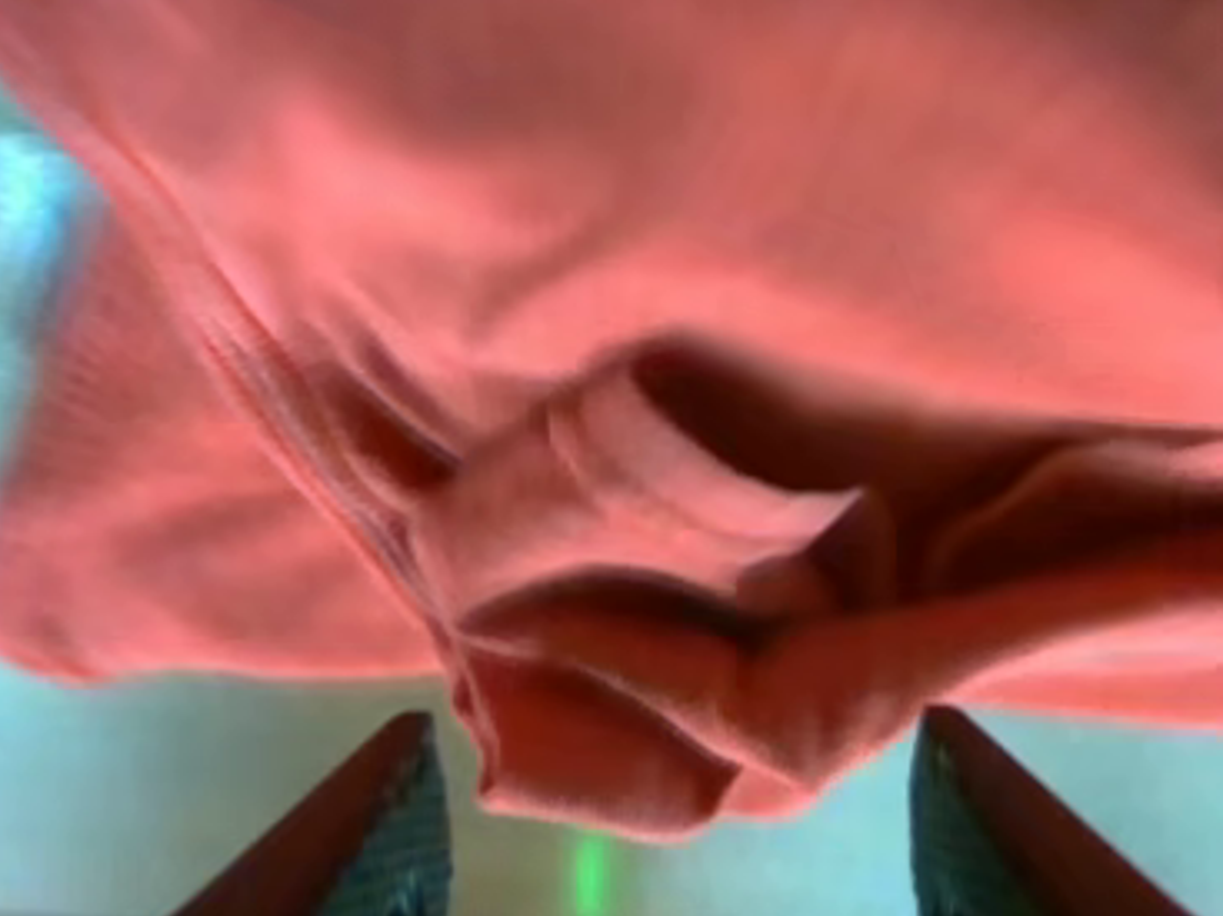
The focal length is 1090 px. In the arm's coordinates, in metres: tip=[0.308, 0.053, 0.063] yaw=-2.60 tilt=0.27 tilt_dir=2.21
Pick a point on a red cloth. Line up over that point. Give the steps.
Red cloth: at (851, 288)
Where the gripper would land: (669, 366)
Error right in the image ≈ 0.022 m
Error up in the image ≈ 0.011 m
Image right, in the arm's axes = (cos(yaw), sin(yaw)) = (cos(-2.60), sin(-2.60)) = (-0.857, -0.516)
Image up, in the arm's axes = (-sin(yaw), cos(yaw)) = (0.516, -0.857)
Move = error right * image right + error up * image up = 0.022 * (-0.857, -0.516) + 0.011 * (0.516, -0.857) = (-0.013, -0.021) m
Target = tip + move = (0.308, 0.053) + (-0.013, -0.021) = (0.295, 0.032) m
Length of the move = sqrt((-0.013)^2 + (-0.021)^2) = 0.025 m
Lined up to begin with (within 0.02 m)? 0.025 >= 0.02, so no
